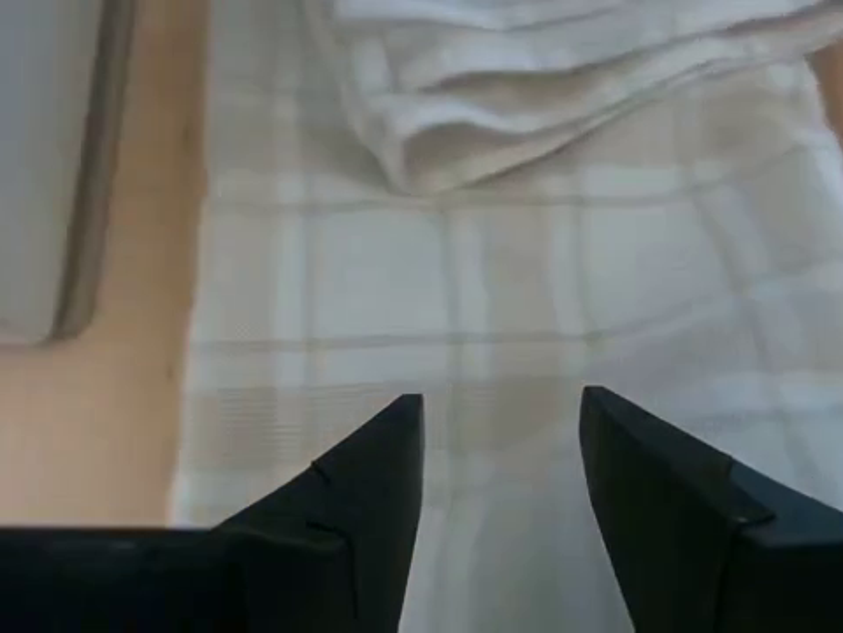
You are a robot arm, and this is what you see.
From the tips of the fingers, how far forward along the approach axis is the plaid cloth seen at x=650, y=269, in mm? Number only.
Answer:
62
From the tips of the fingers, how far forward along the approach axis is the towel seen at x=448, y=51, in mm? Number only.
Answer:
73
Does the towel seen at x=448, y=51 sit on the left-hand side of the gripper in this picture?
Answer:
Yes
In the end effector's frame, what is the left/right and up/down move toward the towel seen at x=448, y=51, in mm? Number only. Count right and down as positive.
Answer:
[-11, -72]
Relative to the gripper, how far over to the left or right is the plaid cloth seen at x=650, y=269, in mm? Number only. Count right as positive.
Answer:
+47
